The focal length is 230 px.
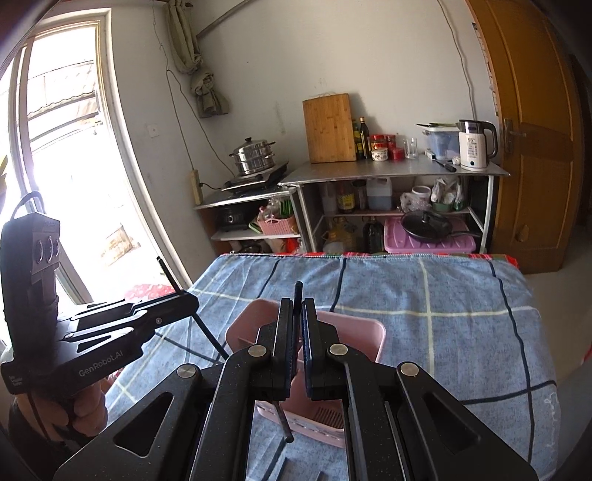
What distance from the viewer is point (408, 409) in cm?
4.9

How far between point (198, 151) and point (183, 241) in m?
0.628

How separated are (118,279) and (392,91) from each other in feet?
11.692

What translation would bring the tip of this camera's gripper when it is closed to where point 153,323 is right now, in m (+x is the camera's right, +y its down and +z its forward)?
(-0.099, 0.015, 0.001)

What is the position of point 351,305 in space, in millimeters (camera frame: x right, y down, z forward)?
(101, 99, 384)

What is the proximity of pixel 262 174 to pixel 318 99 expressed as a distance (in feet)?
2.032

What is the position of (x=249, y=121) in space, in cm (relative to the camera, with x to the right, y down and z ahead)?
(-32.6, -92.2, 145.6)

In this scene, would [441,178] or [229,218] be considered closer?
[441,178]

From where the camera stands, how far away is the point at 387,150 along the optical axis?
3.902 feet

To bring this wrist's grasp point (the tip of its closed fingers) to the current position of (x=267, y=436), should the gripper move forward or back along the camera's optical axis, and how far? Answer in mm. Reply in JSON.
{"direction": "forward", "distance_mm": 86}

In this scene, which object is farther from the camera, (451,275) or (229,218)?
(229,218)

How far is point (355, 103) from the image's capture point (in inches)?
46.11

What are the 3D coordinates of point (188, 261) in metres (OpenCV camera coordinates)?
(-0.703, 0.083, 1.403)

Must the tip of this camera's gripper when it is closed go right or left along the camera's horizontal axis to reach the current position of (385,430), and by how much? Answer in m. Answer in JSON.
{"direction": "right", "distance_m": 0.023}

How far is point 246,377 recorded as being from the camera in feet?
0.214

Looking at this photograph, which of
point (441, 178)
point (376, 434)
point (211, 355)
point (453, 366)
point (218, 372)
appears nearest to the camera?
point (376, 434)

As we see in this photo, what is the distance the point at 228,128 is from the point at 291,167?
0.590 m

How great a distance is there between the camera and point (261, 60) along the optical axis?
1.164 m

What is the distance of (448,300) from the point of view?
32.2 centimetres

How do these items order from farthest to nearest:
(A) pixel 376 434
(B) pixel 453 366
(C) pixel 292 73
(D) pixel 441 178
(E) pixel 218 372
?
(C) pixel 292 73, (D) pixel 441 178, (B) pixel 453 366, (E) pixel 218 372, (A) pixel 376 434

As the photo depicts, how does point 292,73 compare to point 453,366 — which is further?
point 292,73

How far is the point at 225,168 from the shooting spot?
5.370ft

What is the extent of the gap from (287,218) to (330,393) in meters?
1.204

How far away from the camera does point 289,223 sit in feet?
4.136

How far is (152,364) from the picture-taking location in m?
0.344

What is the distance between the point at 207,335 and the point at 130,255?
3.875 meters

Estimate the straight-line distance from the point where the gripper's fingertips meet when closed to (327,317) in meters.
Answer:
0.091
